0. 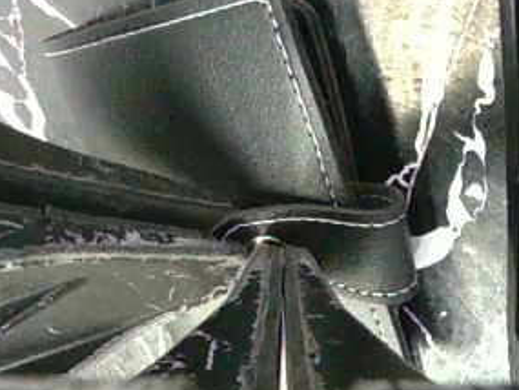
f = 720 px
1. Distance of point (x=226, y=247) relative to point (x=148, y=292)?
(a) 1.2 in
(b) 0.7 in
(b) 0.7 in
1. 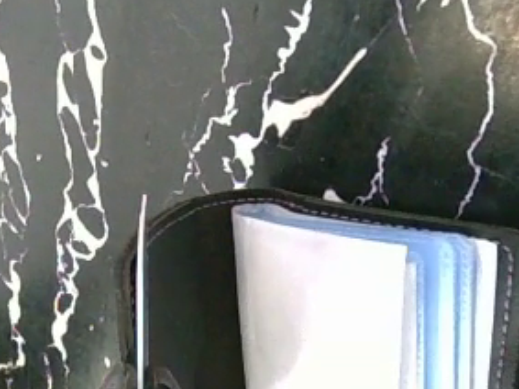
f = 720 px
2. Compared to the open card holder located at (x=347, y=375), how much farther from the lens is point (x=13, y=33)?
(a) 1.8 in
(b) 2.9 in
(b) 2.9 in
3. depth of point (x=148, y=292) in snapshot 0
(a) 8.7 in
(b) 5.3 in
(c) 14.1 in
(b) 5.3 in
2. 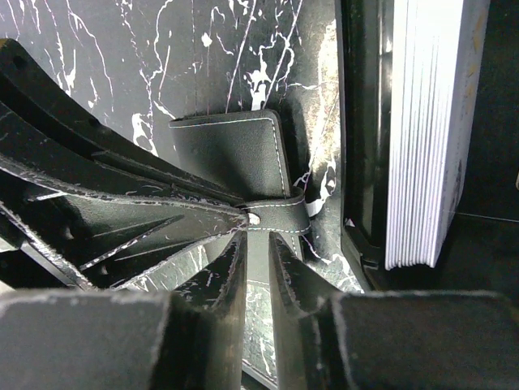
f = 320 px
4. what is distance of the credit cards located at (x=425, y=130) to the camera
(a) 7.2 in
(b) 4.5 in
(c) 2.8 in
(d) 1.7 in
(c) 2.8 in
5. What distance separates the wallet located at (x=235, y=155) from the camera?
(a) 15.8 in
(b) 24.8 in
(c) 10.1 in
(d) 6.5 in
(d) 6.5 in
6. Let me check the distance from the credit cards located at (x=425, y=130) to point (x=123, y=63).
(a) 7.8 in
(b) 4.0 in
(a) 7.8 in
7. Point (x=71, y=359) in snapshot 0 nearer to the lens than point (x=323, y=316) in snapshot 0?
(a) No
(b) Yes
(a) No
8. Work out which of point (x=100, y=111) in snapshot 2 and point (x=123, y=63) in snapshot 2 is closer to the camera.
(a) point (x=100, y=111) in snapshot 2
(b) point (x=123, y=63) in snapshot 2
(b) point (x=123, y=63) in snapshot 2
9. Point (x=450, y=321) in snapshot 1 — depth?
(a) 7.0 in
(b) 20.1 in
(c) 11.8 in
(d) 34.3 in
(a) 7.0 in
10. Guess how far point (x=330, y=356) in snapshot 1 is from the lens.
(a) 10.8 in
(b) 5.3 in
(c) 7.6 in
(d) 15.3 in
(c) 7.6 in
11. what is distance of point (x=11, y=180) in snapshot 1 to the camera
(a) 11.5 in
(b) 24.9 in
(a) 11.5 in
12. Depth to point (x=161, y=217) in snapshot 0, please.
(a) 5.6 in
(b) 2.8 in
(a) 5.6 in
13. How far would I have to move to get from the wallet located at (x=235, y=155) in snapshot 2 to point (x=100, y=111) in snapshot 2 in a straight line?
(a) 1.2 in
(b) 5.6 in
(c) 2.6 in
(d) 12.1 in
(b) 5.6 in
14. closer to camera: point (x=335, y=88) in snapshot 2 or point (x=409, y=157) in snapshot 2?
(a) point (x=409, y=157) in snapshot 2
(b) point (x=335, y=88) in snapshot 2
(a) point (x=409, y=157) in snapshot 2
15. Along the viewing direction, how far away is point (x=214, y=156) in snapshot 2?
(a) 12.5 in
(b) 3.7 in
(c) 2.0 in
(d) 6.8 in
(d) 6.8 in
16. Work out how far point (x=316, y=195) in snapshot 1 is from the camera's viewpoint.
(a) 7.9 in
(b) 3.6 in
(a) 7.9 in
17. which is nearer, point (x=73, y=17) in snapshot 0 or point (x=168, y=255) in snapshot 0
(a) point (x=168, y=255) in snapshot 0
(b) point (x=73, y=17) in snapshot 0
(a) point (x=168, y=255) in snapshot 0
